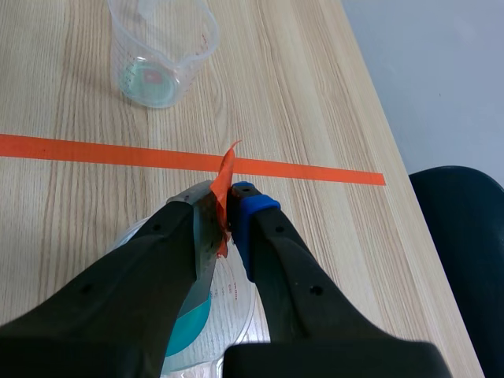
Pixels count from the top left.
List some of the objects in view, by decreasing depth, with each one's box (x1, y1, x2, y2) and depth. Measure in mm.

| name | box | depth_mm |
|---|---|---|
| black chair | [410, 166, 504, 378] | 465 |
| clear measuring cup | [108, 0, 219, 108] | 361 |

